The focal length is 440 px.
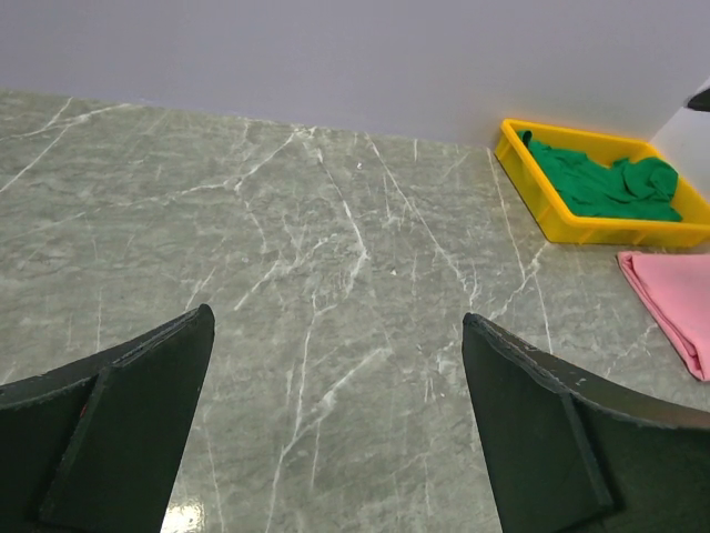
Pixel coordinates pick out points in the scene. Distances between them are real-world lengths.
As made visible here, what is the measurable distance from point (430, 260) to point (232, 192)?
0.266m

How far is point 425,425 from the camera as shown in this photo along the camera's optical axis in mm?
420

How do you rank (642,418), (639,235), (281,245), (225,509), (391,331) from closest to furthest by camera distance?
(642,418) < (225,509) < (391,331) < (281,245) < (639,235)

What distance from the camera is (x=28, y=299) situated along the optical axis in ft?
1.268

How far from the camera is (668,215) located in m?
0.785

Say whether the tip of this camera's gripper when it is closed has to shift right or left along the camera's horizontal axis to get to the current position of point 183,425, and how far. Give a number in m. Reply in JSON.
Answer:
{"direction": "left", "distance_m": 0.044}

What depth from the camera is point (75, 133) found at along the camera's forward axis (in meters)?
0.527

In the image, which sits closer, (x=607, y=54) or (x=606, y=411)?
(x=606, y=411)

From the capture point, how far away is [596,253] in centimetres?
68.5

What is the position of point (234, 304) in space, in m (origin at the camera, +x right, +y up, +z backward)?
(-0.121, -0.036, -0.443)

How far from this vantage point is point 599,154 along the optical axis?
0.858 metres

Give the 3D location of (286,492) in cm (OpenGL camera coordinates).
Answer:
(-5.4, -18.1, -35.0)

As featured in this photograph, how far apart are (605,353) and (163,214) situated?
0.566m

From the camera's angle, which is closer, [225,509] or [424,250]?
[225,509]

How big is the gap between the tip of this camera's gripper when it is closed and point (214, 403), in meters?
0.274

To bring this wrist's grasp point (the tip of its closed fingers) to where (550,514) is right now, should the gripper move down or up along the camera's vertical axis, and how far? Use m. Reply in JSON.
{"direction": "down", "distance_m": 0.029}

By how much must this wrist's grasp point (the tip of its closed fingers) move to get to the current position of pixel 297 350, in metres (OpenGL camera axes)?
(-0.049, -0.063, -0.282)

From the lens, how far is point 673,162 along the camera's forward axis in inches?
32.99

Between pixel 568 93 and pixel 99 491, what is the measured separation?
2.806ft

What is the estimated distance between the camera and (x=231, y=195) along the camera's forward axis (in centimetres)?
53.7

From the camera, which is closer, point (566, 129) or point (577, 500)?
point (577, 500)

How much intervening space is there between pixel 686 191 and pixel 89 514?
3.280 ft

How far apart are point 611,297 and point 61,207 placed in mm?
715

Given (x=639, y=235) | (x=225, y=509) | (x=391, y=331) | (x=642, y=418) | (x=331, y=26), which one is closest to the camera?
(x=642, y=418)

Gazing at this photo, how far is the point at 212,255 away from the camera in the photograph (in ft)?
1.552

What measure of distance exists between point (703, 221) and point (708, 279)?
0.474ft

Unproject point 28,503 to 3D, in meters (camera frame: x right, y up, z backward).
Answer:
(-0.052, -0.038, -0.069)
